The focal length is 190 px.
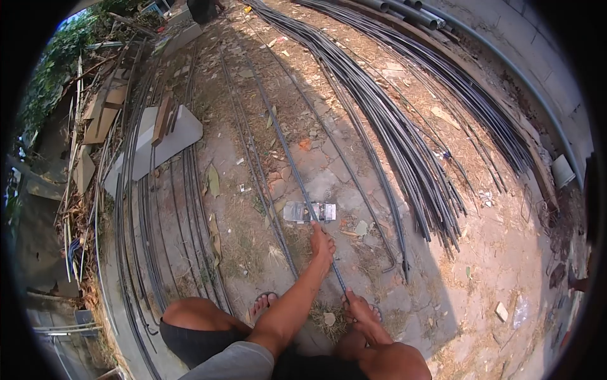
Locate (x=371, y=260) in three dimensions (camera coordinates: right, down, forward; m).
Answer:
(0.237, 0.200, 0.610)

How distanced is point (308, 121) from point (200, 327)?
2.761 ft

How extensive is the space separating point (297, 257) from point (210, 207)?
1.369ft

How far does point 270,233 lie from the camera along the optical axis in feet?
2.27

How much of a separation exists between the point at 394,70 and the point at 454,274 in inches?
42.48

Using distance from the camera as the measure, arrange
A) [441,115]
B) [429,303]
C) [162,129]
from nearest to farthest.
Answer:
[429,303] < [162,129] < [441,115]

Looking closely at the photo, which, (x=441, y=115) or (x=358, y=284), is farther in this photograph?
(x=441, y=115)

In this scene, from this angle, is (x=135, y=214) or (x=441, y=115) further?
(x=135, y=214)

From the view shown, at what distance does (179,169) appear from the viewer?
835 mm

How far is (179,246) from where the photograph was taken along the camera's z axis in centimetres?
72.8

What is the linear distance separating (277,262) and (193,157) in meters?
0.65

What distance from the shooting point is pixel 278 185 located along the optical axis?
0.74m

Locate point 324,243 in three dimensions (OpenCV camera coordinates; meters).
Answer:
(0.065, 0.117, 0.532)

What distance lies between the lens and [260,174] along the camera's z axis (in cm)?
74.8

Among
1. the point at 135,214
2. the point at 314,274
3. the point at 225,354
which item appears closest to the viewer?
the point at 225,354

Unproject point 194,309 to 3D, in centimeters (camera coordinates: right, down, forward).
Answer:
(-18.3, 18.4, 25.7)

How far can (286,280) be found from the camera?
0.64 m

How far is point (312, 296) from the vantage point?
16.70 inches

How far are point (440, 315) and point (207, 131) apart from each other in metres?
1.32

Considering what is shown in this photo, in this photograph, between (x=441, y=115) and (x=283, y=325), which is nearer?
(x=283, y=325)

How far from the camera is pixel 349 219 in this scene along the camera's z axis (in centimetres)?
66.3

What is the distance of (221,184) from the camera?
78.1 cm

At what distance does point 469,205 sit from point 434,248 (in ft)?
0.89
